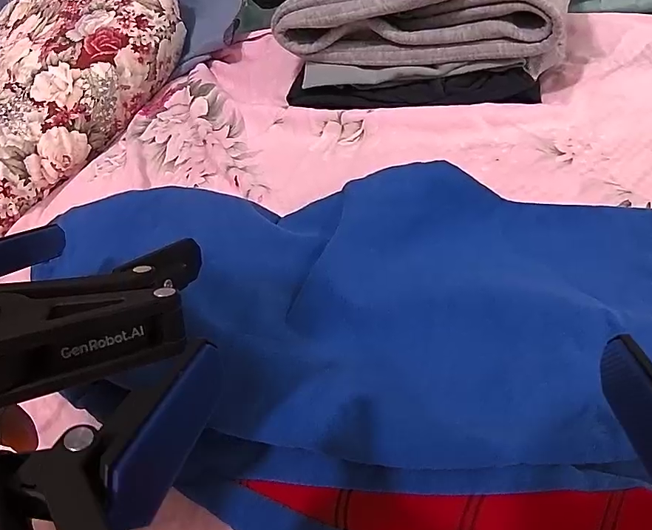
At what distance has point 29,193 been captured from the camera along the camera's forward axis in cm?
44.2

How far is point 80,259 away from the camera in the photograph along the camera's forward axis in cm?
26.6

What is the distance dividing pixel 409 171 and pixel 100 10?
0.526 meters

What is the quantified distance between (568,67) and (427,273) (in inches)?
9.94

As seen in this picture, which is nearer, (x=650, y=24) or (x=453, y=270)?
(x=453, y=270)

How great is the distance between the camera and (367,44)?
35.2 centimetres

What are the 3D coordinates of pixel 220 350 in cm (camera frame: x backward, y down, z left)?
(-21.5, 4.2, 5.2)

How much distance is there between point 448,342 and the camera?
197 millimetres

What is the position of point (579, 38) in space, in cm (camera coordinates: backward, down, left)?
(-36.6, -22.9, -25.1)

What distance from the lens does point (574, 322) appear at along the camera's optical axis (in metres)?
0.178

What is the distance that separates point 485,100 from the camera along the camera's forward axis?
0.328 metres

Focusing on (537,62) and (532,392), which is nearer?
(532,392)

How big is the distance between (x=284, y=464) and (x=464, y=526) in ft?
0.240

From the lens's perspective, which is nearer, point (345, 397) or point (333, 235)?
point (345, 397)

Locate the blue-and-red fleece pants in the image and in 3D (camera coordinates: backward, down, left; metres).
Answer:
(494, 321), at (-0.195, 0.027, -0.075)

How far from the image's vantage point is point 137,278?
0.146 m

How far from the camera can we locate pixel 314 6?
335 millimetres

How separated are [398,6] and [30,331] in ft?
1.066
